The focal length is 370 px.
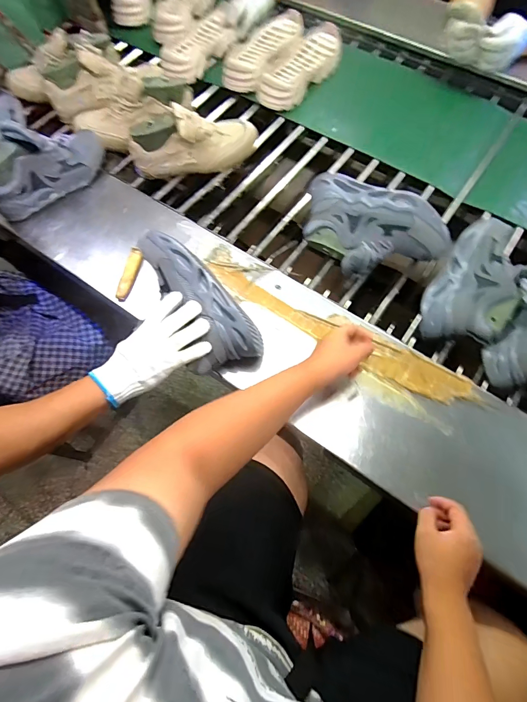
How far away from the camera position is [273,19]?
1.118 metres

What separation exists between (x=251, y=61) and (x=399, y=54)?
0.441m

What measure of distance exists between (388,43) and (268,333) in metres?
1.033

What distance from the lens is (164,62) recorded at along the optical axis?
3.472 feet

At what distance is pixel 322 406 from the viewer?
654 mm

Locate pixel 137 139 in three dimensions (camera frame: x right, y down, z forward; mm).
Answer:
(-277, -466, 807)

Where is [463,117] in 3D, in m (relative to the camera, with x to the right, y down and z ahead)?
(0.533, -0.623, 0.978)

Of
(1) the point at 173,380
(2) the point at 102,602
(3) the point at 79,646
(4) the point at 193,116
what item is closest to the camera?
(3) the point at 79,646

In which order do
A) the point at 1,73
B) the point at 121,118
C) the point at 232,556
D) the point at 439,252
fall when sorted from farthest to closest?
1. the point at 1,73
2. the point at 121,118
3. the point at 439,252
4. the point at 232,556

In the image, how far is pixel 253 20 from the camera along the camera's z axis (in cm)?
111.1

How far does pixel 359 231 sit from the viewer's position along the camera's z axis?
28.71 inches

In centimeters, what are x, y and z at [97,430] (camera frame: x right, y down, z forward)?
(-62.7, 30.0, 138.2)

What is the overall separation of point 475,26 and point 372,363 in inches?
36.05

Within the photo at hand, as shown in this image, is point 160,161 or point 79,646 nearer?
point 79,646

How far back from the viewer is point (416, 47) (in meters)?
1.061

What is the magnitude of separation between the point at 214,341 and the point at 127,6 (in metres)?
1.253

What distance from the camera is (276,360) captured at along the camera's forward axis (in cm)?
70.4

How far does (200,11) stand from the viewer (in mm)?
1233

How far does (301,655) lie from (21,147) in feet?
3.299

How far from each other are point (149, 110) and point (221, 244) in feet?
1.309

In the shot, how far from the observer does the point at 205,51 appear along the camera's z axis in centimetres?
106.6

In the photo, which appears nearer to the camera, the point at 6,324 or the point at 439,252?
the point at 439,252

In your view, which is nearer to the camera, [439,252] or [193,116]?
[439,252]
